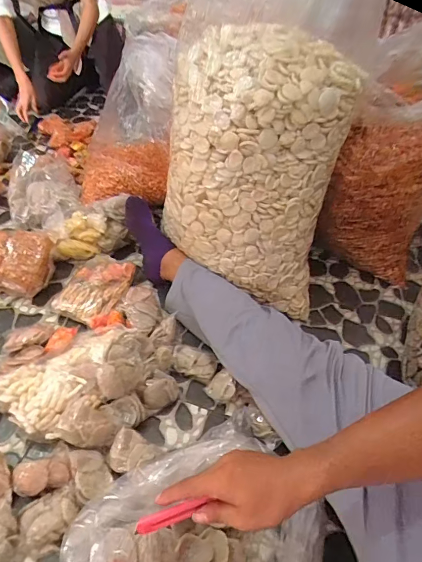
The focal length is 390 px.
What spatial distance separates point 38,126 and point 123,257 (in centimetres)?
74.9

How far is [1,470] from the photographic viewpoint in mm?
672

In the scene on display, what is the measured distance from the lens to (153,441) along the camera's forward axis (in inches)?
30.56

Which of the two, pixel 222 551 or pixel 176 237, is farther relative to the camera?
pixel 176 237

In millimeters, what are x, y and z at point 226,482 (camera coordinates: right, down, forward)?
(17, 219, 422)

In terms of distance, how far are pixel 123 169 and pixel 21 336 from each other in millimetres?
535

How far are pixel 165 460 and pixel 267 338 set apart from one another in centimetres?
27.6

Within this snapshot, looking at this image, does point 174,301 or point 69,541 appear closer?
point 69,541

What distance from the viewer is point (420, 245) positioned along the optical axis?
1121mm

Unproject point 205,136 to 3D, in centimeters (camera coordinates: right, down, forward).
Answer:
(-1.1, -26.2, 70.6)

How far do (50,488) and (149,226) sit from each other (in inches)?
23.76

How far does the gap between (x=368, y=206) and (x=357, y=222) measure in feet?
0.172

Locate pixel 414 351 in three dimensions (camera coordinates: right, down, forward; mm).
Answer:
(430, 149, 822)

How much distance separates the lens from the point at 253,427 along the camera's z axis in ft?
2.544

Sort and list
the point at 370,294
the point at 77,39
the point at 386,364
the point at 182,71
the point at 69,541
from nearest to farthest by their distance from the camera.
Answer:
the point at 69,541, the point at 182,71, the point at 386,364, the point at 370,294, the point at 77,39

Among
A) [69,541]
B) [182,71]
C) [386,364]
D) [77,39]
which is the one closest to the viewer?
[69,541]

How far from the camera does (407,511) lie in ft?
1.511

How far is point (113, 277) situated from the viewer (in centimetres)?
96.7

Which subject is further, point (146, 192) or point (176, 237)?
point (146, 192)

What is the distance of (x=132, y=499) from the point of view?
61.7 centimetres

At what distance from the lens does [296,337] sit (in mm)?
715

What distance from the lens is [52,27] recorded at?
147.0 centimetres

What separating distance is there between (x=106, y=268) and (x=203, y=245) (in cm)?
28.2
